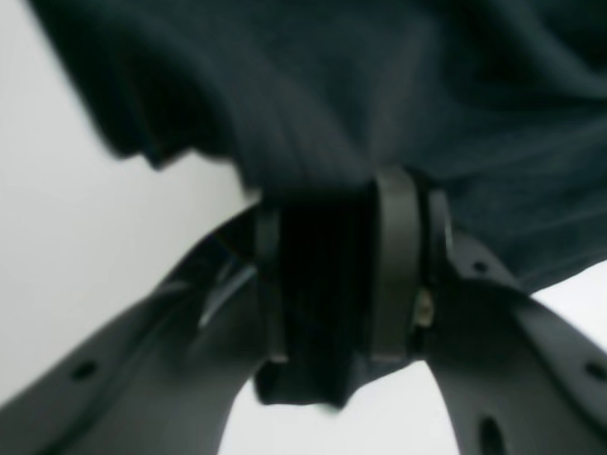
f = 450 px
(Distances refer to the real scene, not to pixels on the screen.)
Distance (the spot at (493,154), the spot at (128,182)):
4.9 inches.
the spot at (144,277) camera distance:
6.1 inches.
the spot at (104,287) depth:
6.1 inches.
